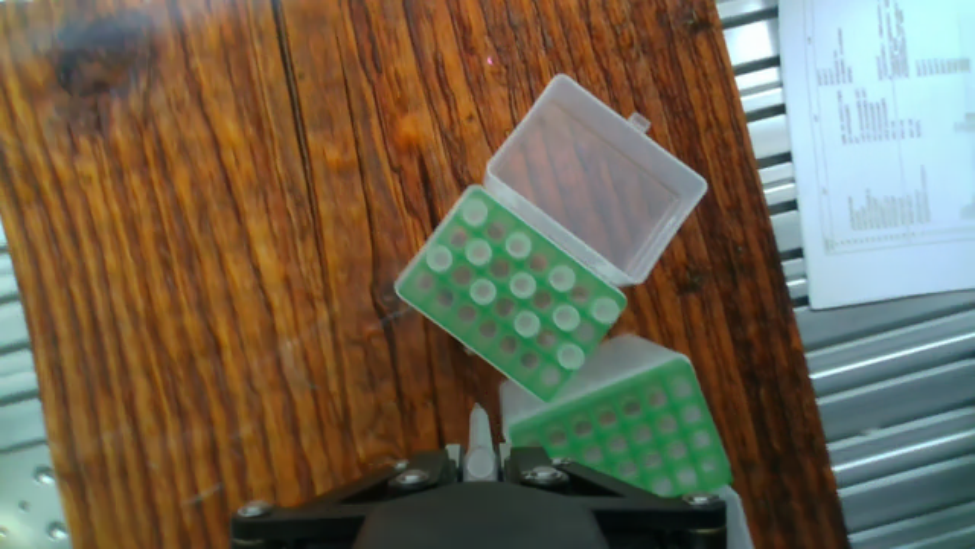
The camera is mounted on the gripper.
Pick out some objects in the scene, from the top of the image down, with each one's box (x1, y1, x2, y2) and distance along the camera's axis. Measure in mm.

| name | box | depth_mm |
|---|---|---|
| white printed paper | [780, 0, 975, 308] | 574 |
| green tube rack box | [396, 75, 707, 401] | 565 |
| green tube rack box | [501, 336, 731, 497] | 432 |

